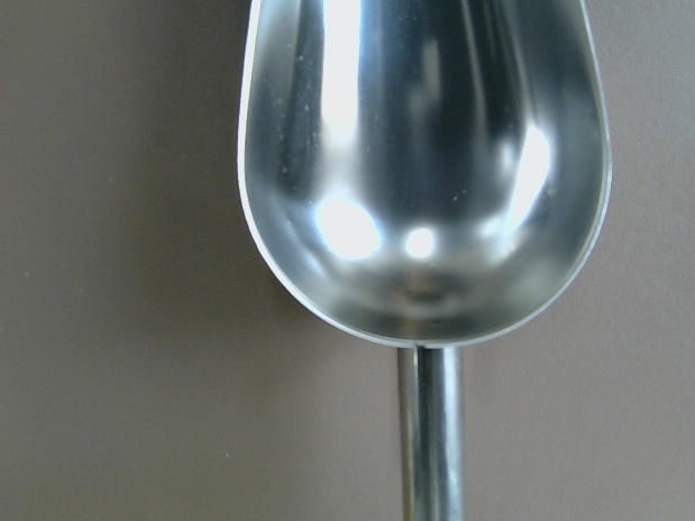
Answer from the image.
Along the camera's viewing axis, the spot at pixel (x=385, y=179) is 155 millimeters out.
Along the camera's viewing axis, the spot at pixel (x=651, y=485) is 206 millimeters out.
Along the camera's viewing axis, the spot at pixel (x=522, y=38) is 151 millimeters out.
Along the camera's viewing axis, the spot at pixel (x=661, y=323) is 190 millimeters out.
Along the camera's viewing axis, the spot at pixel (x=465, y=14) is 152 millimeters out.
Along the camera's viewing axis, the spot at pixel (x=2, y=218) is 185 millimeters out.
